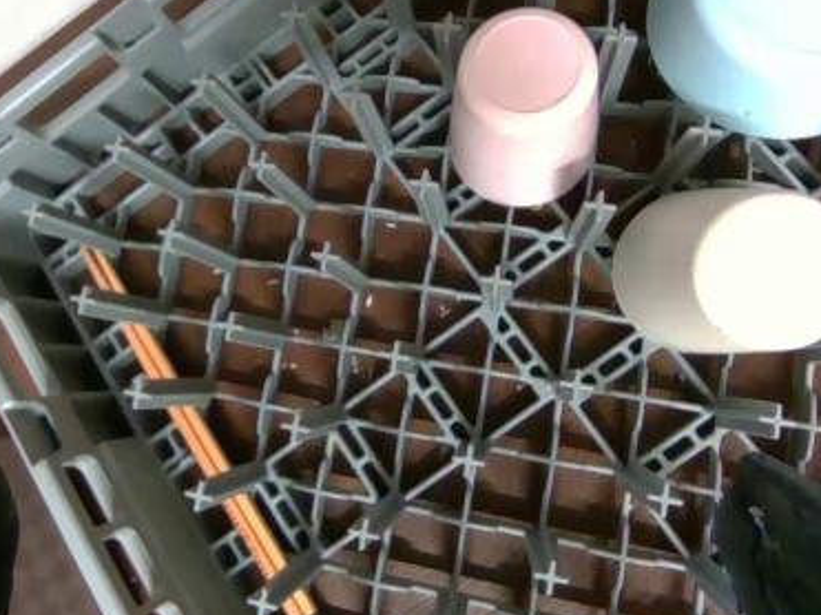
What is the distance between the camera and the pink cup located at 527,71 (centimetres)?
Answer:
I'd say 29.6 centimetres.
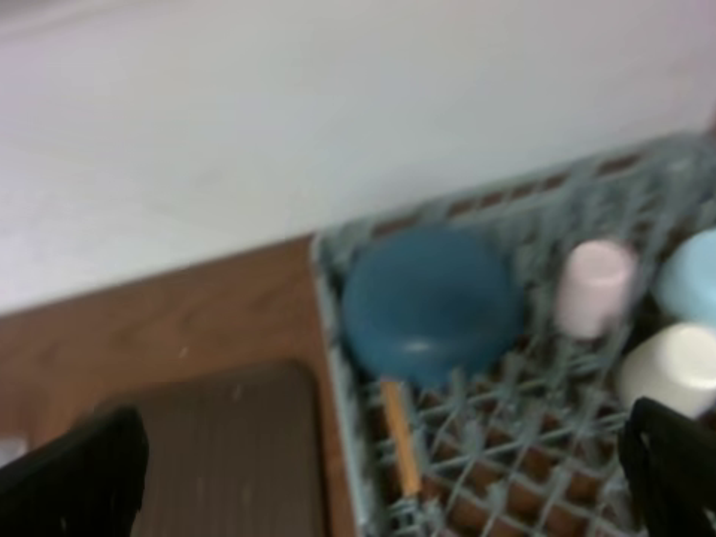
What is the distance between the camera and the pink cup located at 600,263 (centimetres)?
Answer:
I'd say 46.9 centimetres.
